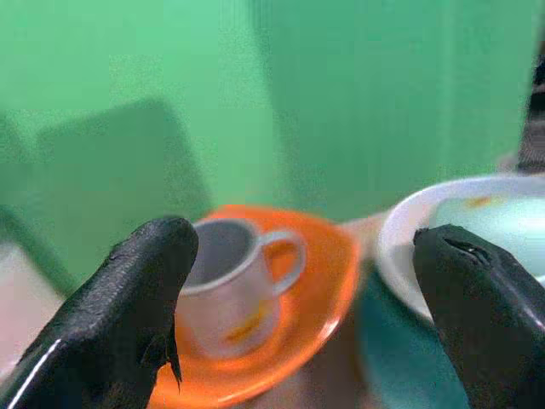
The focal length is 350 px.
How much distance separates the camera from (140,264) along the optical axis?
70 millimetres

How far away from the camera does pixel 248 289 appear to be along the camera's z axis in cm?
24.1

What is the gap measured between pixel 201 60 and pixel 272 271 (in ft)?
0.605

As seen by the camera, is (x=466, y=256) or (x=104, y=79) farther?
(x=104, y=79)

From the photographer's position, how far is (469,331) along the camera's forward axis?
0.075 meters

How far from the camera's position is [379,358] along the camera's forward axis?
213 millimetres

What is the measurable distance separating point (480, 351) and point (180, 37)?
0.286 metres

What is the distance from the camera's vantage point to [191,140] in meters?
0.316

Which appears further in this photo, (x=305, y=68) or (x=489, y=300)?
(x=305, y=68)

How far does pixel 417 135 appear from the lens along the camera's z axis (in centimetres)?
35.3

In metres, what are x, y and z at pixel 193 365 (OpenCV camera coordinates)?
(-0.060, 0.118, 0.253)

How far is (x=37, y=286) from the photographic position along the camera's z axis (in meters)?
0.318

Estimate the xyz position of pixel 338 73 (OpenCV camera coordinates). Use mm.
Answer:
(56, -117, 310)

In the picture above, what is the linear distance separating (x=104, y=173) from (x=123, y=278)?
28.5cm

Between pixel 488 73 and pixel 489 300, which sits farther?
pixel 488 73

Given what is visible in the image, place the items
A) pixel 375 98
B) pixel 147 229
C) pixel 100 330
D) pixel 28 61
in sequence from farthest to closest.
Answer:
pixel 375 98
pixel 28 61
pixel 147 229
pixel 100 330

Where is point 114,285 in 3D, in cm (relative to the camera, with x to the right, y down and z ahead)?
(-3.0, 1.5, 6.4)

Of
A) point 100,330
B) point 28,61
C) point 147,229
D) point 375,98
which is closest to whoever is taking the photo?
point 100,330

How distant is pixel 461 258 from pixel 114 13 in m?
0.289

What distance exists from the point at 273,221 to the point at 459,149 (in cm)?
21.7

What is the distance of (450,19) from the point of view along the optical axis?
0.303 metres

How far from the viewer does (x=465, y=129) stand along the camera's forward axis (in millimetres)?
359

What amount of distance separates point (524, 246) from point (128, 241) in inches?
8.10
